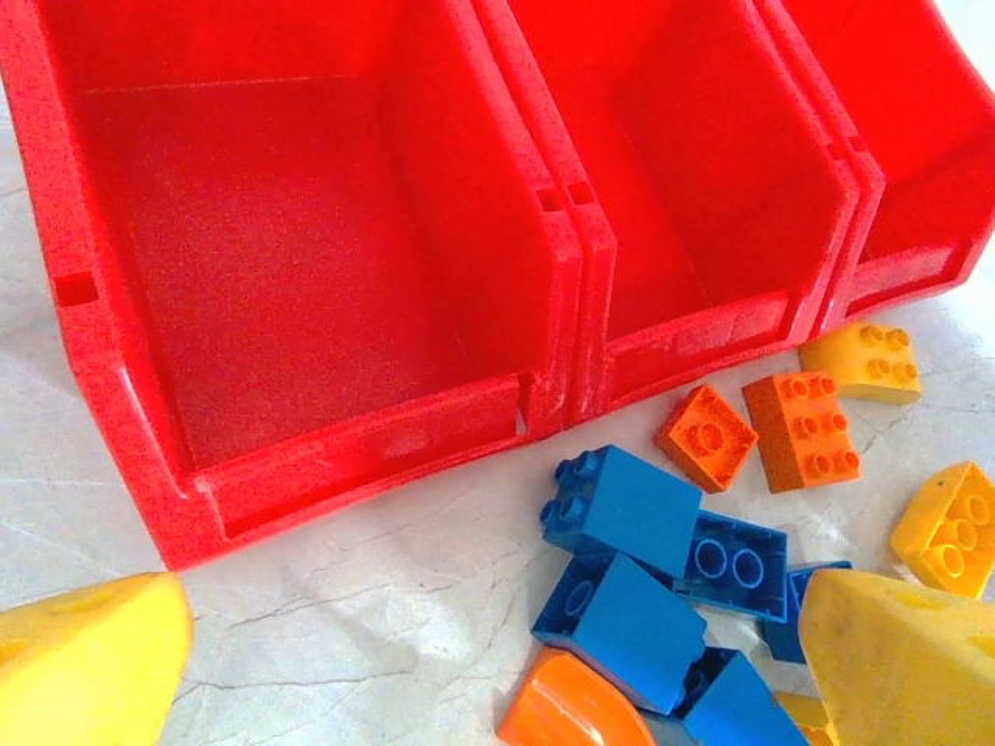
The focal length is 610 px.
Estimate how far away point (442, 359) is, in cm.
22.4
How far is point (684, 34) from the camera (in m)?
0.24
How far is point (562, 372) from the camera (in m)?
0.18
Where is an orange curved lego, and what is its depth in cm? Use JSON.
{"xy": [565, 703], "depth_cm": 18.8}
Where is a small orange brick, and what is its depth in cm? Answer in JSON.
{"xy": [806, 449], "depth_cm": 24.7}
